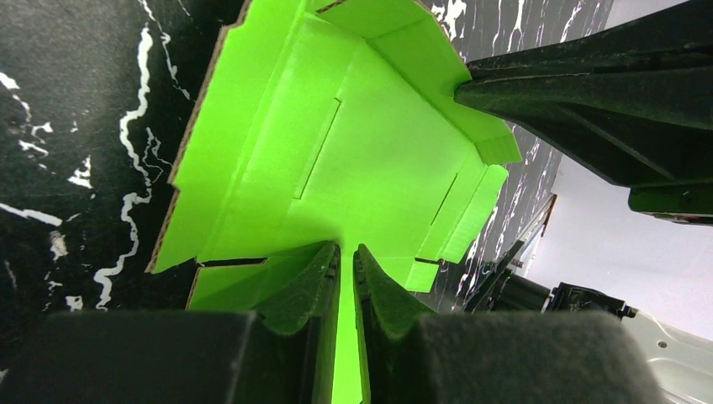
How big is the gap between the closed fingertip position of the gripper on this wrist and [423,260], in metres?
0.092

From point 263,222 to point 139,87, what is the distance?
0.166 ft

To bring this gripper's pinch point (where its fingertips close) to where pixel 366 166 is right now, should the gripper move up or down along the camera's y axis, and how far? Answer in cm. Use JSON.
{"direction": "up", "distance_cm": 3.3}

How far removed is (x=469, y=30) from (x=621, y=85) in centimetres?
10.0

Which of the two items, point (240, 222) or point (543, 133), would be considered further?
point (543, 133)

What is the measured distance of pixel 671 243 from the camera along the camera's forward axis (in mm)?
582

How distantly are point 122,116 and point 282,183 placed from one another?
0.048m

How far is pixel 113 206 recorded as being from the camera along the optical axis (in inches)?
3.11

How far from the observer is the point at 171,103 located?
82 millimetres

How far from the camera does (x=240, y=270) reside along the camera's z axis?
0.113m

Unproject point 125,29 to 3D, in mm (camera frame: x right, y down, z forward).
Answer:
(-44, -34, 70)

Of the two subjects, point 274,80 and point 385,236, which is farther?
point 385,236

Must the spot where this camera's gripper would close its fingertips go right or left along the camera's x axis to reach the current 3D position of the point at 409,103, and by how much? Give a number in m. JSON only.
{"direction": "right", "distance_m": 0.026}

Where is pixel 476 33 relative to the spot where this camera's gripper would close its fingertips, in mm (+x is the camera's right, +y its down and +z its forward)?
(69, -109, 42)

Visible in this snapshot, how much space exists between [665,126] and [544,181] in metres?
0.467

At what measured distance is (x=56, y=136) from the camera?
0.220 feet

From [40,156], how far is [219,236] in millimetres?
44

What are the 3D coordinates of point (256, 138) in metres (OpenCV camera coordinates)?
(-0.025, -0.018, 0.098)

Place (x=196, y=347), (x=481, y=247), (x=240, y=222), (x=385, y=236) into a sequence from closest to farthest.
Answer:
(x=196, y=347) < (x=240, y=222) < (x=385, y=236) < (x=481, y=247)

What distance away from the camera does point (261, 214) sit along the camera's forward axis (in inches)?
4.35

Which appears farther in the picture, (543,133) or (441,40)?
(543,133)

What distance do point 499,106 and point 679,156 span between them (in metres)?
0.061

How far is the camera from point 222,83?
0.083 metres

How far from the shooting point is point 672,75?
0.313ft

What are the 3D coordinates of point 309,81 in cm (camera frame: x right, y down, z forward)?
(-1.2, -3.6, 10.5)

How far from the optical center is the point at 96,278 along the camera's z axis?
8.1cm

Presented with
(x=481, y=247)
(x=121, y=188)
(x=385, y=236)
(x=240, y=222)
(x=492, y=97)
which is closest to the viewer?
(x=121, y=188)
